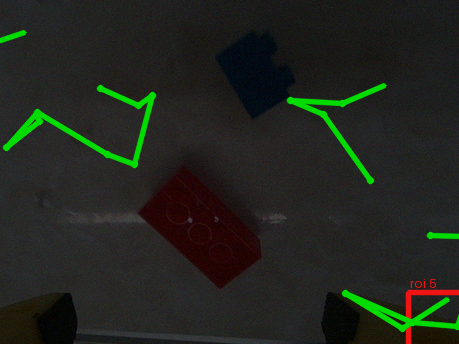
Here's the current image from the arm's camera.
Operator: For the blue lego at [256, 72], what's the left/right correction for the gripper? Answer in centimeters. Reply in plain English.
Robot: Taken left-right from the claw, the blue lego at [256, 72] is located 2.4 cm to the right.
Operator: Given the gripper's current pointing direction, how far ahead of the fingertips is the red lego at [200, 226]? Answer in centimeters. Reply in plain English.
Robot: Along where the gripper points, the separation between its tips and the red lego at [200, 226] is 7.7 cm.
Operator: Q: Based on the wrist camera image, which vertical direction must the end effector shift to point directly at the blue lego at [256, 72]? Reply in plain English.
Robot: To face the blue lego at [256, 72] head-on, the arm should shift in its camera frame up.
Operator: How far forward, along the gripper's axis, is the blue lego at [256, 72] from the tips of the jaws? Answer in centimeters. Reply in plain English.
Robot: The approach depth from the fingertips to the blue lego at [256, 72] is about 7.5 cm.
